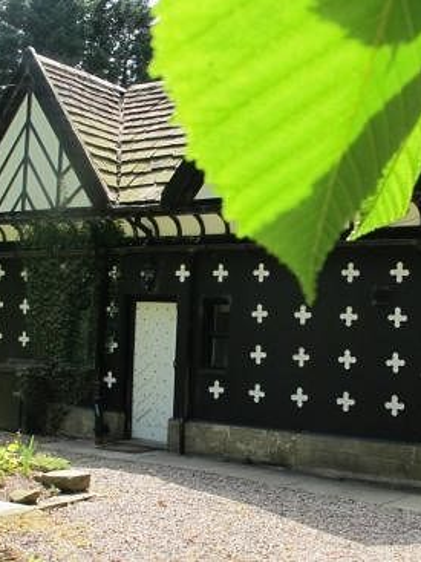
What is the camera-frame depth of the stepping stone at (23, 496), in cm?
783.2
